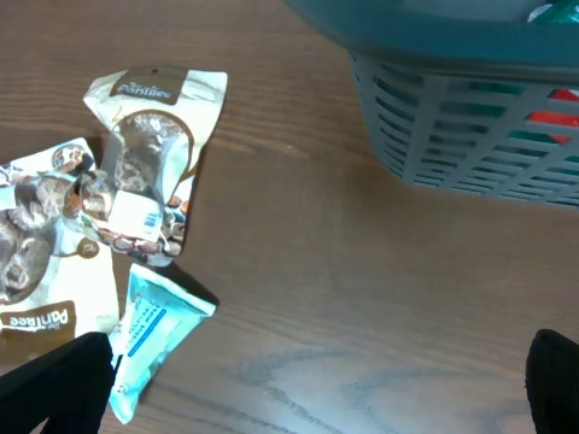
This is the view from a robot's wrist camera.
How much distance separates the camera from the spot at (162,132)?
Answer: Around 40.4 centimetres.
How far is the spot at (524,226) from me, looking through this camera?
Answer: Around 35.2 centimetres.
Please tell me the depth of the spot at (547,136) as seen from the camera.
Answer: Around 18.2 centimetres.
Can you tell how far the spot at (503,304) is from the camera?
Answer: Around 34.2 centimetres.
